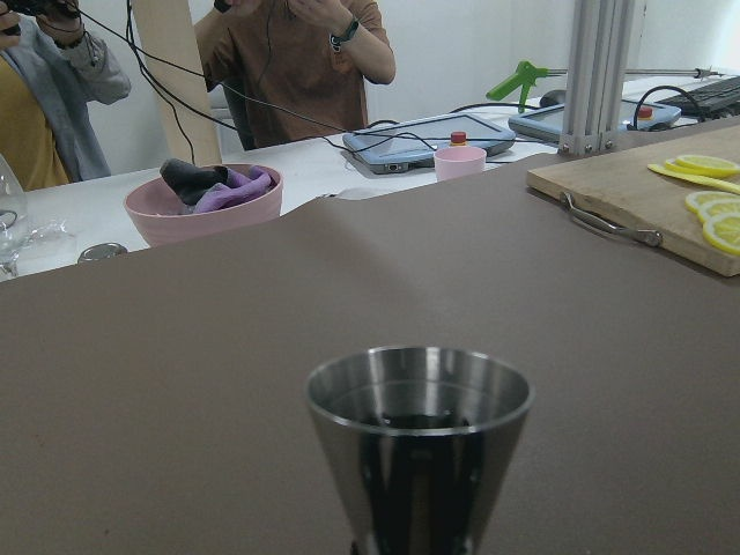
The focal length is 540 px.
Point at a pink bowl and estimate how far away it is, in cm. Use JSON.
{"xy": [153, 205], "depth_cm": 70.6}
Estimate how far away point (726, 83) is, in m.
1.332
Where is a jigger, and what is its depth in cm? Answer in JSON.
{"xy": [448, 459], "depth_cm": 14.1}
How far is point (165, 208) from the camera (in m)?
0.715
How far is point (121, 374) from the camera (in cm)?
34.3
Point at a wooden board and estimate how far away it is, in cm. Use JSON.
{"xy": [613, 185], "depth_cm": 51.7}
